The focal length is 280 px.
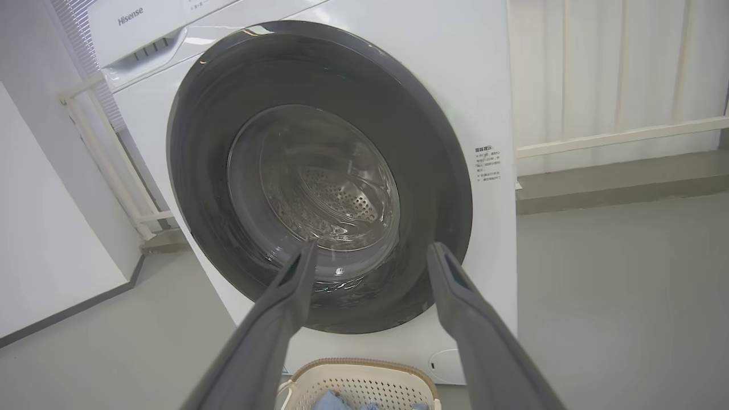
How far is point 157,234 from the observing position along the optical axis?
6.579 ft

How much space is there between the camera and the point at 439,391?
1.947 feet

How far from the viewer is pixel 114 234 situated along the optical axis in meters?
1.588

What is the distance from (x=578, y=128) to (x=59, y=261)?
2.475m

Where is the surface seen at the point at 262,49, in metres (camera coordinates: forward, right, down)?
(0.325, -0.116, -0.206)

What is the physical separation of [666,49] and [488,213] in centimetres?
122.4

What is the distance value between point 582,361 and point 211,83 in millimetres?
841

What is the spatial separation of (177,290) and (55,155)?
89.2 centimetres

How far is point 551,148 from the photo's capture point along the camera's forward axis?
1.166 metres

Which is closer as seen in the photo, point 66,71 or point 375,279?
point 375,279

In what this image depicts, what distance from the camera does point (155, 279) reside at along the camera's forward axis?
155.4cm

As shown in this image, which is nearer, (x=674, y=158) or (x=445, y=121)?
(x=445, y=121)

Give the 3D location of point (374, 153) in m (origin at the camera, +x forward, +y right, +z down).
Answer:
(0.393, 0.016, -0.101)

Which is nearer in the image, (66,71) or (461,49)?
(461,49)

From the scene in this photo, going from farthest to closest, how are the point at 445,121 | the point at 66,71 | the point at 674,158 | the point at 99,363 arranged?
the point at 66,71 > the point at 674,158 > the point at 99,363 > the point at 445,121

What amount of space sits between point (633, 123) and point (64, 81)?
2.846 metres

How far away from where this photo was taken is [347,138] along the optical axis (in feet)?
1.331

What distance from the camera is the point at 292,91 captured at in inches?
14.08

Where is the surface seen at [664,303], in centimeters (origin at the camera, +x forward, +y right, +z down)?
(63.5, 72.5, 18.7)

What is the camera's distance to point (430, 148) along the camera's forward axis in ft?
1.066

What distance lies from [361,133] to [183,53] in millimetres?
287

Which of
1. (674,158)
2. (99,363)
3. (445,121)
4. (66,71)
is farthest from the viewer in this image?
(66,71)

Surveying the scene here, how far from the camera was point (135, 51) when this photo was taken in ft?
1.363
